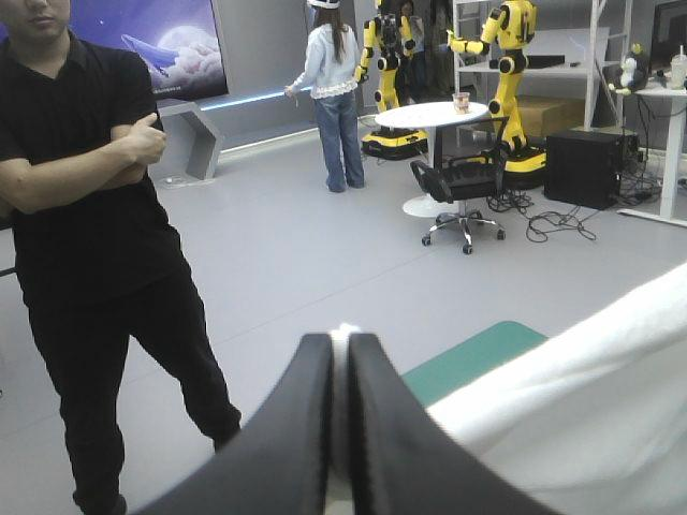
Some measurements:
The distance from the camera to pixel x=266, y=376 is 2.2 m.
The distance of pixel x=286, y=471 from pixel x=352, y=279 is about 2.9 m.
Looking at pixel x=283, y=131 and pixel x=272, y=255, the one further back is pixel x=283, y=131.
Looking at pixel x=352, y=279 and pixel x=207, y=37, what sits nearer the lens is pixel x=352, y=279.
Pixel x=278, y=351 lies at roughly 2.4 m from the camera.
